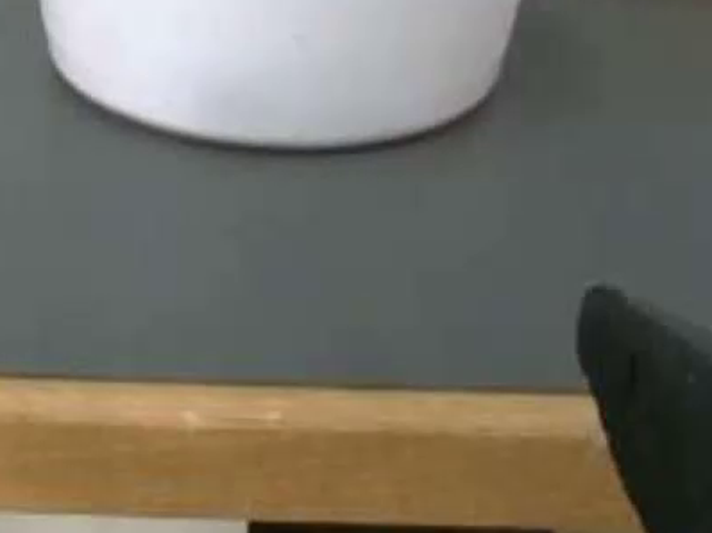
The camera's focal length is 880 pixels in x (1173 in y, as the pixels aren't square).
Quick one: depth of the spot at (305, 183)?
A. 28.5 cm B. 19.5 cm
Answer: A
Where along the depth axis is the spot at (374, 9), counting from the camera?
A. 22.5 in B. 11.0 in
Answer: B
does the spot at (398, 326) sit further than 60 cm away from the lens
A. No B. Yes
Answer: A
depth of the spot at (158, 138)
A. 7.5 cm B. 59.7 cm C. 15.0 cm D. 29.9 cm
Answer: D
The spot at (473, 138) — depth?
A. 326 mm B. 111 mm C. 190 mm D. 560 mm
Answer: A
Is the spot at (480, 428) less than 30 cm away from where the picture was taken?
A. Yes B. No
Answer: A
